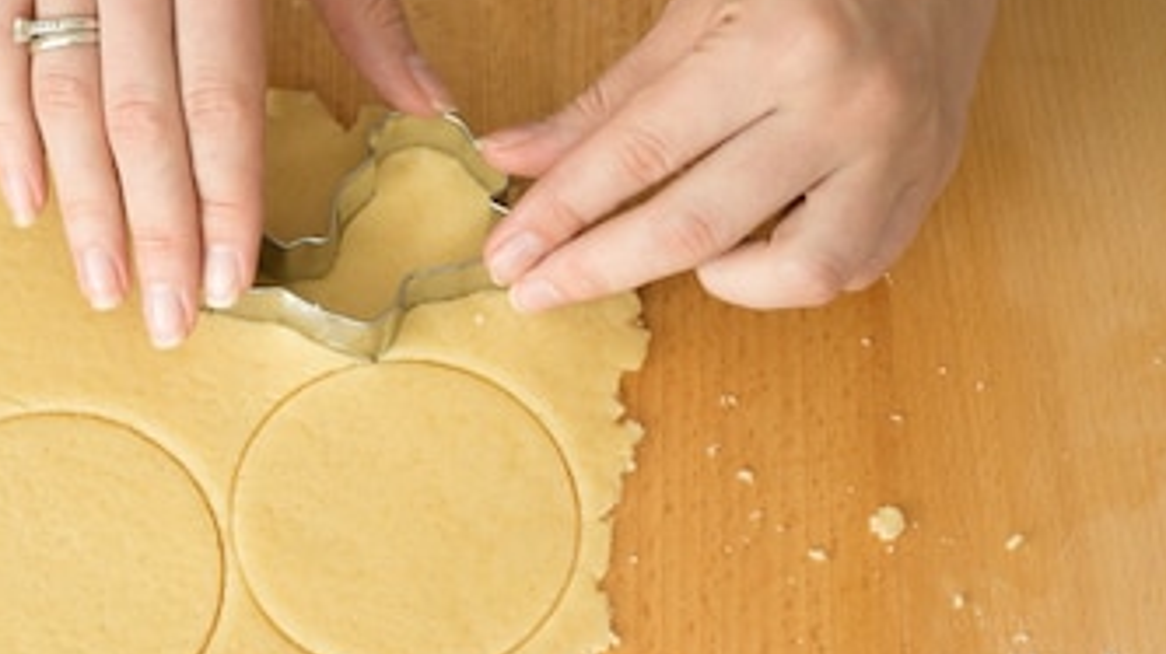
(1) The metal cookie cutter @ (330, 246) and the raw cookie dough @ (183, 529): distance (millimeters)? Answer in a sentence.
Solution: The distance from the metal cookie cutter @ (330, 246) to the raw cookie dough @ (183, 529) is 78 mm.
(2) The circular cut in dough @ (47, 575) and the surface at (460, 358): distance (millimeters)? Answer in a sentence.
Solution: The distance from the circular cut in dough @ (47, 575) to the surface at (460, 358) is 111 mm.
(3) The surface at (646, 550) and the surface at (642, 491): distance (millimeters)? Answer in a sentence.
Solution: The distance from the surface at (646, 550) to the surface at (642, 491) is 15 mm.
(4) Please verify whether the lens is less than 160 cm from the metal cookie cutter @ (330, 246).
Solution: Yes.
